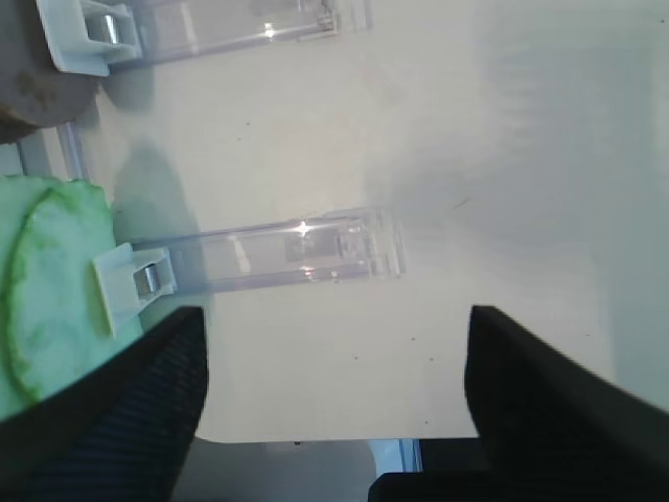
What's the z-distance of the spot at (293, 436) from the camera? (in cm)
=> About 30.1 cm.
Looking at this photo, would you say the spot at (617, 158) is nearer to the camera than the spot at (343, 486)? (yes/no)
=> Yes.
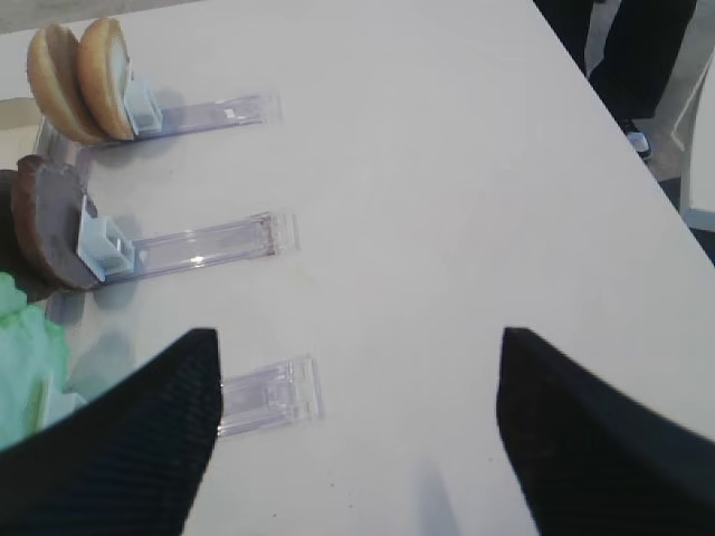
What's the z-distance of the spot at (322, 91) from the camera? (in cm)
=> About 50.0 cm.
Looking at this photo, would you say the spot at (544, 267) is nearer to the camera than the spot at (408, 162)? (yes/no)
=> Yes.
